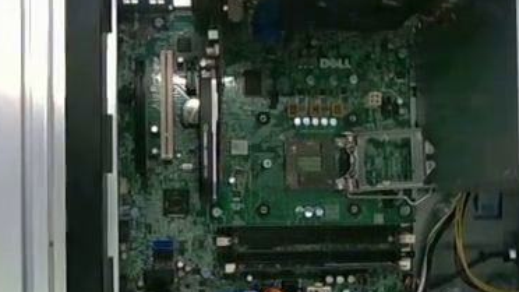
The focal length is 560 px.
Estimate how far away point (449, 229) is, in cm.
46.5
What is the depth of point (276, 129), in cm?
45.6
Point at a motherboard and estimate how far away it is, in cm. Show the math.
Pixel: (274, 154)
Endpoints: (268, 287), (274, 40)
Size in the image = √((274 - 268)² + (287 - 40)²) = 247 px
Real size ≈ 20.2 cm
Depth = focal length × real size / size in the image = 560 × 20.2 / 247 = 45.8 cm
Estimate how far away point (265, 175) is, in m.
0.45
